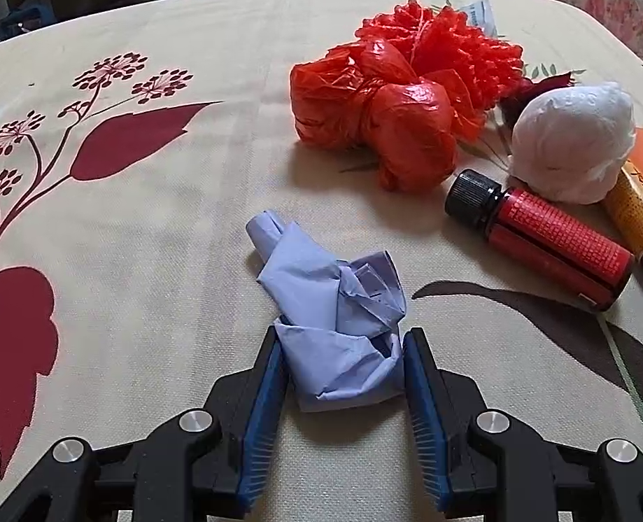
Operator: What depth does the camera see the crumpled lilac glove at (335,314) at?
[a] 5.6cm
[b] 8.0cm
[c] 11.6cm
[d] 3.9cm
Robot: c
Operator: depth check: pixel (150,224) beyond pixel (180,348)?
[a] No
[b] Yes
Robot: b
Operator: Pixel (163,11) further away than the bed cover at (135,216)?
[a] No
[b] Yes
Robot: b
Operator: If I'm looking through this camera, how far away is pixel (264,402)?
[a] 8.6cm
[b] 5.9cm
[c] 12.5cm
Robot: a
